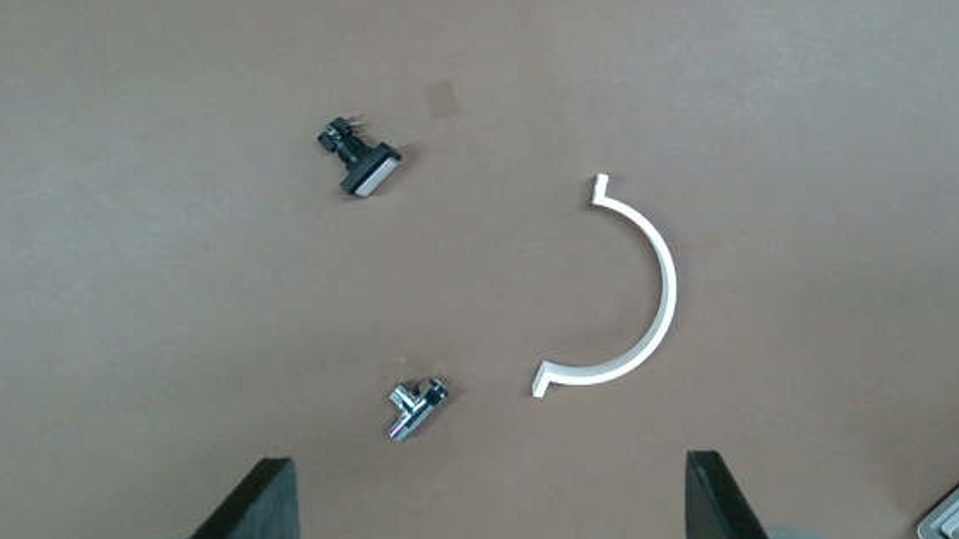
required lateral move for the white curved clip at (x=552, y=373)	right
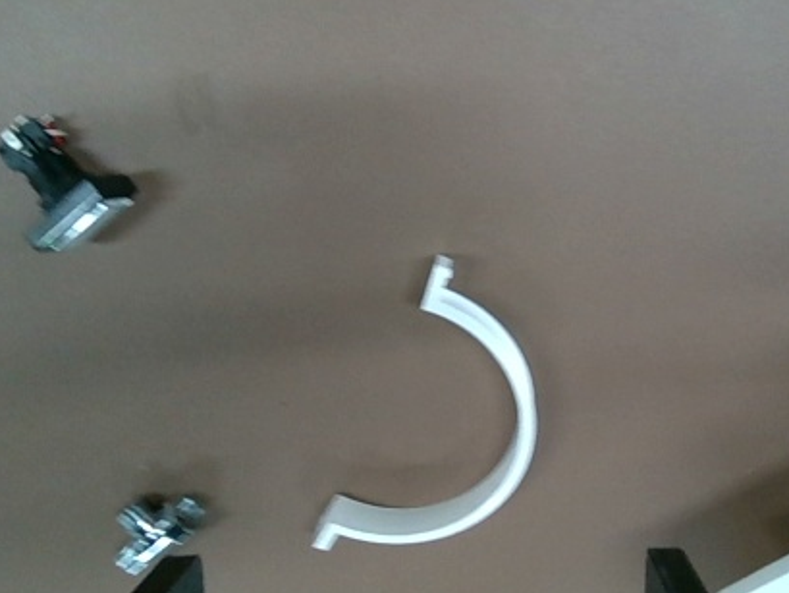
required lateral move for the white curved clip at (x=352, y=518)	left
